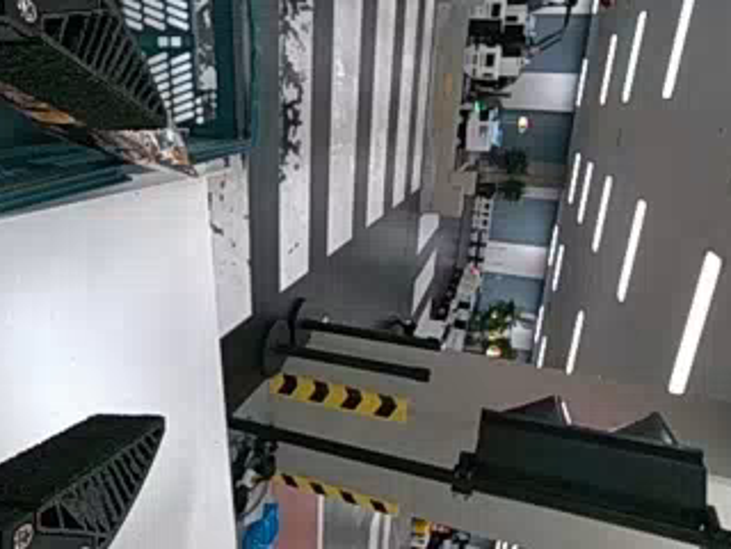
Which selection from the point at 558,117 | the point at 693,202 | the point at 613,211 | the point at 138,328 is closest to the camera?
the point at 138,328

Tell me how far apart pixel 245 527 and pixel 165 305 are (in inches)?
99.06

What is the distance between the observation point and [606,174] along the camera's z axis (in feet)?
27.232

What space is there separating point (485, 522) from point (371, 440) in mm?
739

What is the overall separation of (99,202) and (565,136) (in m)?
14.998

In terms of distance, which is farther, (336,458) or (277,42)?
(336,458)

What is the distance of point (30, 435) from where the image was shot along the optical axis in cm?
47.2

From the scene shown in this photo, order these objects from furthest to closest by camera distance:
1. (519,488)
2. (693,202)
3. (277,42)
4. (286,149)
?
(693,202)
(286,149)
(277,42)
(519,488)

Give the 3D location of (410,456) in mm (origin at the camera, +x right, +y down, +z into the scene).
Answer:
(239, 986, 2693)

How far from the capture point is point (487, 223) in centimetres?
1480.3

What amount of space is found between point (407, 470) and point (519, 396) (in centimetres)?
128.6

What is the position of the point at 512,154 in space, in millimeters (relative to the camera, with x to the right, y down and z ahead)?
(4184, -3423, 14196)

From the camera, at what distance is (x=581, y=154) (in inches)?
455.17

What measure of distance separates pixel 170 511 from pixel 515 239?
14.839 meters

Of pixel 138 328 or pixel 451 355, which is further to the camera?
pixel 451 355

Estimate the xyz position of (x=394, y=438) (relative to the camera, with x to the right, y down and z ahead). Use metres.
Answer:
(0.153, 0.891, 2.705)

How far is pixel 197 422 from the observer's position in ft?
2.470

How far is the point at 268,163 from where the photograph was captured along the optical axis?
245.4cm

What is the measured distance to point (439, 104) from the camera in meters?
6.844

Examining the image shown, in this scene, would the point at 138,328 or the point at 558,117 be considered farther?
the point at 558,117

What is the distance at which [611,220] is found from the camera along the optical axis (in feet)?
24.720

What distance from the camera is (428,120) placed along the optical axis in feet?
21.063

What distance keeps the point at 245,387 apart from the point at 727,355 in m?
3.119
